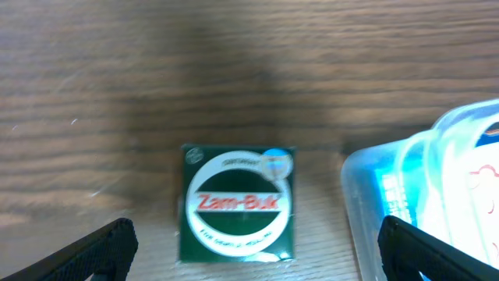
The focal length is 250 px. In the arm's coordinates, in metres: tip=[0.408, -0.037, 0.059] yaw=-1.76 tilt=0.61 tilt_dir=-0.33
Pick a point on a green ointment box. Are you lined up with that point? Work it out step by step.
Green ointment box: at (236, 214)
Going straight down, the gripper lands at: (241, 215)
Offset right in the image ≈ -0.003 m
Offset up in the image ≈ 0.000 m
Image right, in the arm's axes = (cos(yaw), sin(yaw)) = (cos(-1.76), sin(-1.76)) = (-0.188, -0.982)
Image up, in the arm's axes = (-sin(yaw), cos(yaw)) = (0.982, -0.188)
Move = offset right * image right + offset up * image up = -0.003 * (-0.188, -0.982) + 0.000 * (0.982, -0.188) = (0.001, 0.003) m
New position = tip + move = (0.408, -0.037) + (0.001, 0.003) = (0.409, -0.034) m
Length of the move = sqrt(0.001^2 + 0.003^2) = 0.003 m
Lined up (within 0.02 m)? 0.003 < 0.02, so yes
